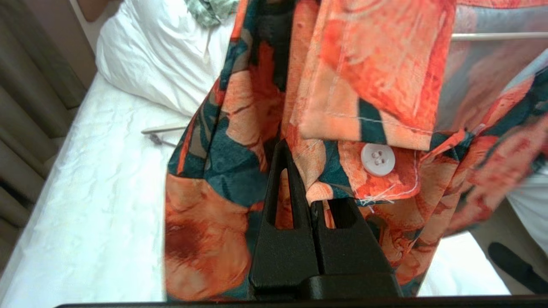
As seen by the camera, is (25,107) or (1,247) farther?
(25,107)

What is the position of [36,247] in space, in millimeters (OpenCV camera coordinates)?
(-596, 230, 688)

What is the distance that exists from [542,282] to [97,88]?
2.039m

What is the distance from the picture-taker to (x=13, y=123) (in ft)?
4.390

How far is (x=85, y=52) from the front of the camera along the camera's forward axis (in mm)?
1626

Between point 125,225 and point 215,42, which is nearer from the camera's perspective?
point 125,225

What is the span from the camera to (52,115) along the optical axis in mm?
1540

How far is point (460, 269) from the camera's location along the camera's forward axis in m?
0.659

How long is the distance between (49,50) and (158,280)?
163.2 cm

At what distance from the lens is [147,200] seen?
78.9cm

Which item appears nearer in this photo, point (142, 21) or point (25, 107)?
point (142, 21)

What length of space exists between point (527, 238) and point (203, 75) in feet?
5.417

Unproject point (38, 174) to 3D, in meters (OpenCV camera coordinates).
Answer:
(-1.221, 0.095, 1.421)

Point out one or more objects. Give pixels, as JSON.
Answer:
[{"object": "white button", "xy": [377, 159]}]

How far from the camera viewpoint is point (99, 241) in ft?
2.311

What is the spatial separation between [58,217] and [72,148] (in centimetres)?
26.5

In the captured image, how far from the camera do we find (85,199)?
0.786m

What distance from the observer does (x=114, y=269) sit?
0.659m
